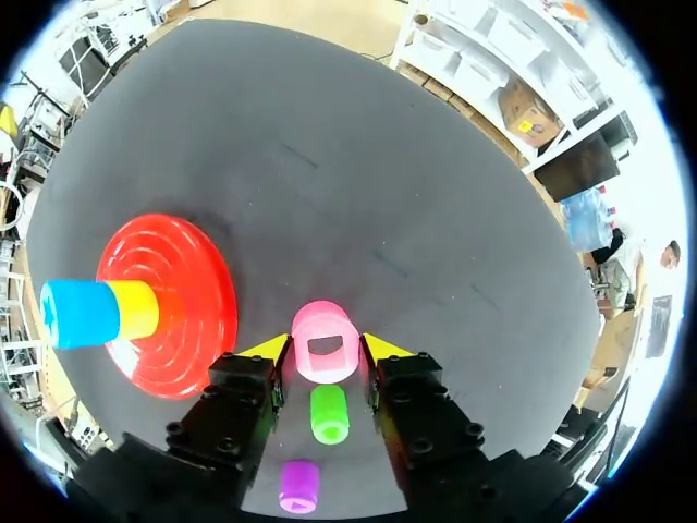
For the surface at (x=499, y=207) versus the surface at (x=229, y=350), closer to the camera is the surface at (x=229, y=350).
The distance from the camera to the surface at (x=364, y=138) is 19.8 cm.
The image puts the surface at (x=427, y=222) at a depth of 19.1 cm.
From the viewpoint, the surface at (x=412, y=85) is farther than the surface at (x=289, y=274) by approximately 3.5 cm.
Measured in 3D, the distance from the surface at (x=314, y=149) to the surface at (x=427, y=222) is 12.0 cm.
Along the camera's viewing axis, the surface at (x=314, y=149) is 19.3 cm out.
